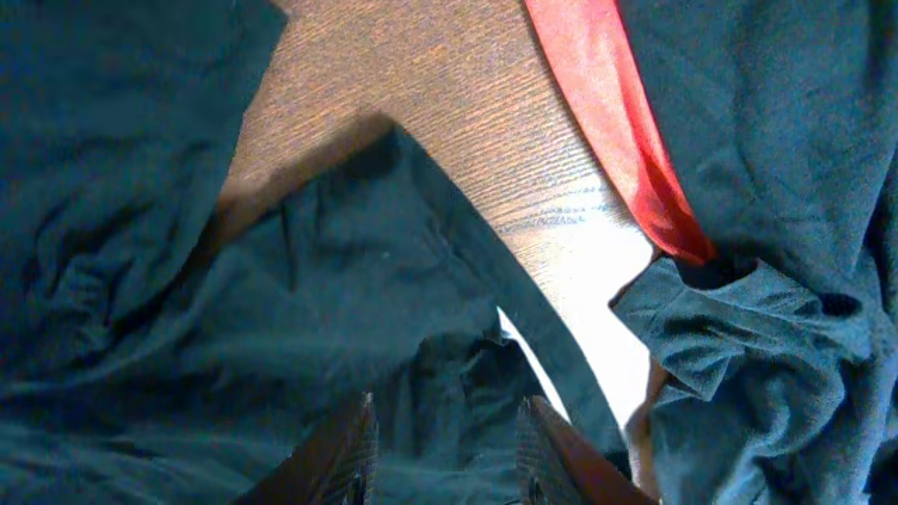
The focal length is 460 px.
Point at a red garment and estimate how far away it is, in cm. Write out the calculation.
Pixel: (616, 126)
Endpoints: (587, 142), (653, 116)
Size in the image = √((653 − 587)² + (142 − 116)²) = 71 px
True size ≈ 3.1 cm
Distance = focal length × true size ÷ size in the image = 460 × 3.1 ÷ 71 = 20.1 cm
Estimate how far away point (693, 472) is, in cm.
26.2
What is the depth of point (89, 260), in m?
0.247
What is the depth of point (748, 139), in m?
0.205
